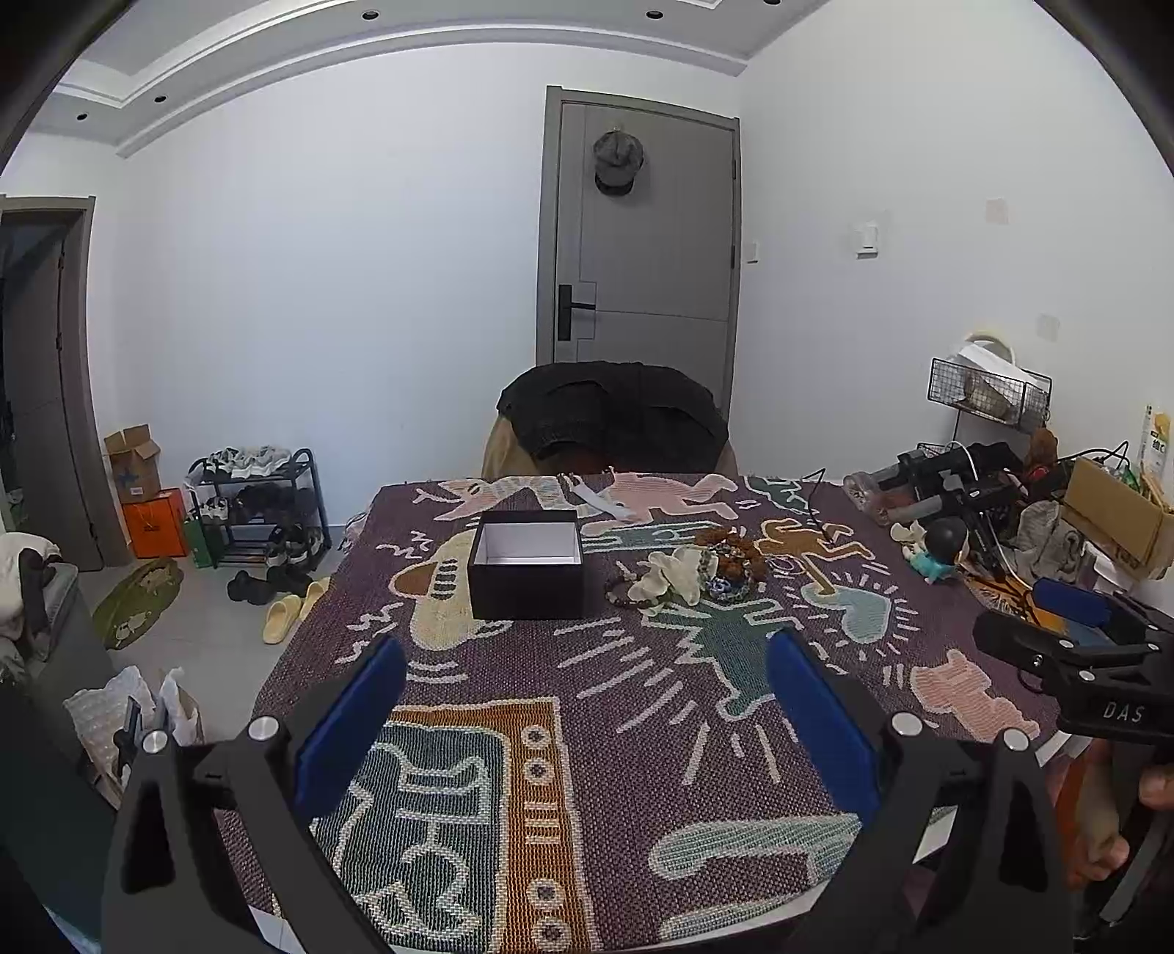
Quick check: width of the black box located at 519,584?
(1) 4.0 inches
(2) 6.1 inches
(1)
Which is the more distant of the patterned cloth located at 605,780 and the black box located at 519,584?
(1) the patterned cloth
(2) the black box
(2)
